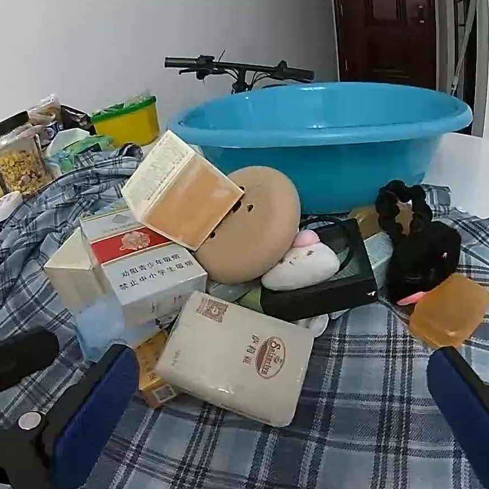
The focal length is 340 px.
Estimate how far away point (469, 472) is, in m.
0.12
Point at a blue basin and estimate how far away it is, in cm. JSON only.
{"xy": [327, 139], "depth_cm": 23.0}
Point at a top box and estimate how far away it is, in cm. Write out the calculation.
Location: (185, 189)
Edges: (149, 228), (206, 160)
Size in pixels = sqrt((206 - 149)^2 + (228 - 160)^2) = 89 px
Real size ≈ 5.0 cm
Depth = focal length * real size / size in pixels = 340 * 5.0 / 89 = 19.1 cm
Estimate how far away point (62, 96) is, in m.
0.75
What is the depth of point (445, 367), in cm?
9.1
